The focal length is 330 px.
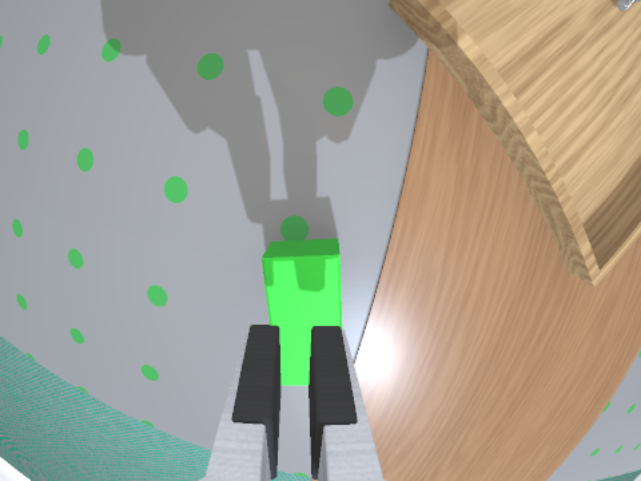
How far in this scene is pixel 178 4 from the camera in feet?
0.350

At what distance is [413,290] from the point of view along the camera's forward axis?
13.8 centimetres

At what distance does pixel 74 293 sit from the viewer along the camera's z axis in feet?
0.484

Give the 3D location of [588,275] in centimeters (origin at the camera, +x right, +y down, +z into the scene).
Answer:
(12.1, 1.6, 11.3)

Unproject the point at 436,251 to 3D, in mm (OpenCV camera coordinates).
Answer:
(49, 5, 133)

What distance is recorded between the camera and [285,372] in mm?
127

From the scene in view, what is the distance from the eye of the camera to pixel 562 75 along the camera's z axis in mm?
105

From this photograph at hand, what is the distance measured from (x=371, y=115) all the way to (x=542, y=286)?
0.116 m

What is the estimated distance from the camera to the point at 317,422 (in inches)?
2.23

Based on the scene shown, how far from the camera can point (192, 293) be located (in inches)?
5.66

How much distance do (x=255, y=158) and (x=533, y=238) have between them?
0.128m

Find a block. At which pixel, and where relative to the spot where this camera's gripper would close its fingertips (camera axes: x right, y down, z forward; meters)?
(302, 298), offset (0.001, -0.014, 0.027)

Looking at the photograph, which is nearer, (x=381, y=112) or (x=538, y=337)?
(x=381, y=112)

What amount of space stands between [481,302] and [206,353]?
13.7 centimetres

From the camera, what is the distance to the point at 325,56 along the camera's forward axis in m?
0.114

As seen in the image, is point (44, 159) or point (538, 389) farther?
point (538, 389)

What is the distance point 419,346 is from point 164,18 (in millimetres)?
190
